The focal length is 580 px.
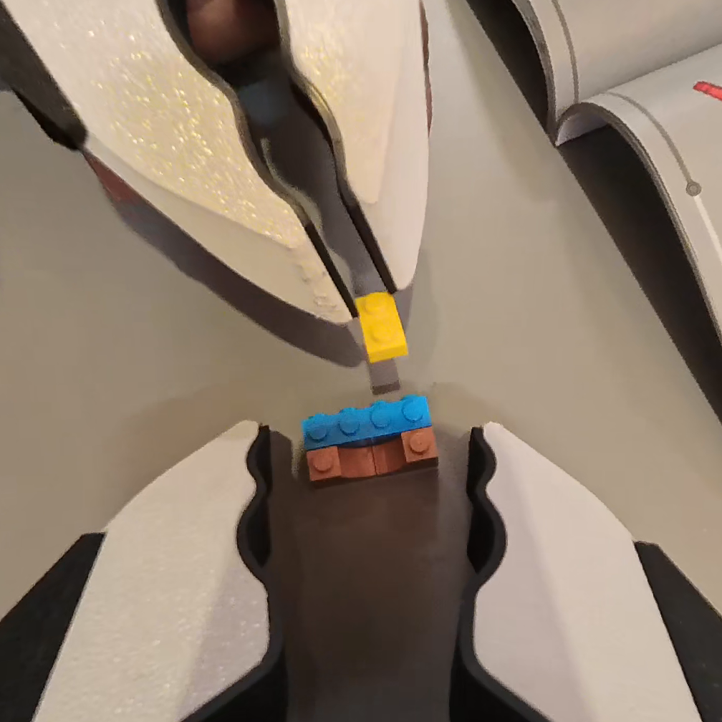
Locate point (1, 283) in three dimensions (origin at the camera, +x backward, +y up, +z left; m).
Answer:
(-0.191, 0.022, 0.113)

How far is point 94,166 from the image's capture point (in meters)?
0.191

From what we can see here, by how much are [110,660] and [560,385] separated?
0.412 ft

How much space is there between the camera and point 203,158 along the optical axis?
0.366 ft

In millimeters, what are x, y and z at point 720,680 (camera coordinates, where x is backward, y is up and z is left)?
(-65, -40, -45)

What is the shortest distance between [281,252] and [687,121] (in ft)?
0.339

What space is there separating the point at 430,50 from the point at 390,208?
0.114 meters

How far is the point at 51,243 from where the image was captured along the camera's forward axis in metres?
0.195

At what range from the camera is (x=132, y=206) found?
197mm

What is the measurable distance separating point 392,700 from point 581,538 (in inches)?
2.77

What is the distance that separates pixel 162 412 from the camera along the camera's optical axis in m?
0.166

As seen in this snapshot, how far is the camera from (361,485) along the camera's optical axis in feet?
0.491

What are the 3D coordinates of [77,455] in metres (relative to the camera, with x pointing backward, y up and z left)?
(-0.163, -0.028, 0.080)

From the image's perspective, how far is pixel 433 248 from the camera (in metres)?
0.177

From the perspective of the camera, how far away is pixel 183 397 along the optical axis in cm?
16.7

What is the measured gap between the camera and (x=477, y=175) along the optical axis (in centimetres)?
18.6
